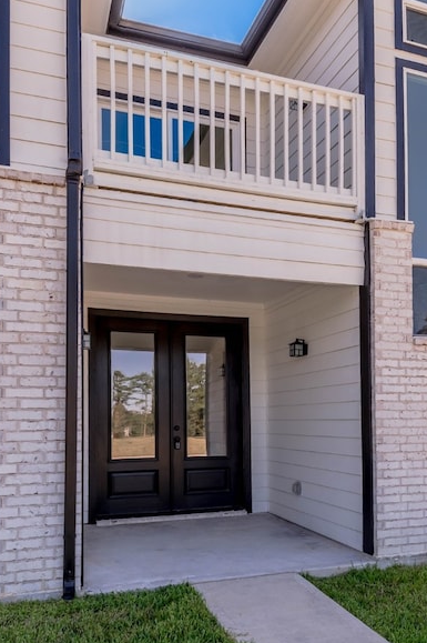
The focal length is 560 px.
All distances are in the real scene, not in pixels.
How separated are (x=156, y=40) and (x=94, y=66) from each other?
305 cm

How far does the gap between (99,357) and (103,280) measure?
113 centimetres

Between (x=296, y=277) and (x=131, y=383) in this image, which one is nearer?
(x=296, y=277)

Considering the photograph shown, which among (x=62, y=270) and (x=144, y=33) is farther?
(x=144, y=33)

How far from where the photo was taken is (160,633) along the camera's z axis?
332 centimetres

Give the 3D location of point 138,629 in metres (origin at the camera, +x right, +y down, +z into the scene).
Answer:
(-0.48, 1.94, 3.40)

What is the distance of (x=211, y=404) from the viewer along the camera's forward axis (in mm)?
7184

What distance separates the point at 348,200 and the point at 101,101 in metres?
3.44

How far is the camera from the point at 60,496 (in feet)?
13.8

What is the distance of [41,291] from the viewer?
440cm

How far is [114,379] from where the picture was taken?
6899mm

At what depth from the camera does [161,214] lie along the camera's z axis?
479 cm

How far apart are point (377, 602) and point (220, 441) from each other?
3491 mm

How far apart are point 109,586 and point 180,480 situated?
2727mm

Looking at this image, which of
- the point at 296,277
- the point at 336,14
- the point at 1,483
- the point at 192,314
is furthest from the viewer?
the point at 192,314

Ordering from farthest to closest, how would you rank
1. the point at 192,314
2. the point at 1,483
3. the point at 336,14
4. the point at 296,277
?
1. the point at 192,314
2. the point at 336,14
3. the point at 296,277
4. the point at 1,483

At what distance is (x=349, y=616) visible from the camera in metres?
3.60

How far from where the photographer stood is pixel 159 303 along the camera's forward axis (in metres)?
6.99

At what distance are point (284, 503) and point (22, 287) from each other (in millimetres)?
4070

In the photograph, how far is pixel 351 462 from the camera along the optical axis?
518 centimetres

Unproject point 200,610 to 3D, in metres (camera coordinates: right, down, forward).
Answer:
(-0.09, 1.98, 3.68)

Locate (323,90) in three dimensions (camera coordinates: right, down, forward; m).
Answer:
(1.04, -2.14, 5.37)
